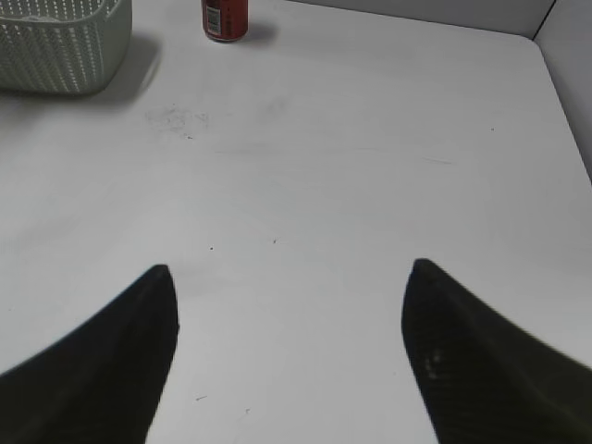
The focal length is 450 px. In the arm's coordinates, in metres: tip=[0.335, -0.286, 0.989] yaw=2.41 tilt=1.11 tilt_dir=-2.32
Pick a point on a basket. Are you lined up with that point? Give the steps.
Basket: at (60, 47)
Spot straight below the gripper: below the picture
Offset right in the picture ≈ -0.197 m
Offset up in the picture ≈ 0.312 m
Picture right, in the arm's axes = (cos(yaw), sin(yaw)) = (cos(2.41), sin(2.41)) = (-0.744, 0.668)
Picture up, in the arm's axes = (-sin(yaw), cos(yaw)) = (-0.668, -0.744)
Move = offset right * picture right + offset up * picture up = -0.197 * (-0.744, 0.668) + 0.312 * (-0.668, -0.744) = (-0.062, -0.364) m
New position = tip + move = (0.335, -0.286) + (-0.062, -0.364) = (0.273, -0.650) m
Length of the move = sqrt((-0.062)^2 + (-0.364)^2) = 0.369 m
Lined up (within 0.02 m)? 0.369 >= 0.02, so no
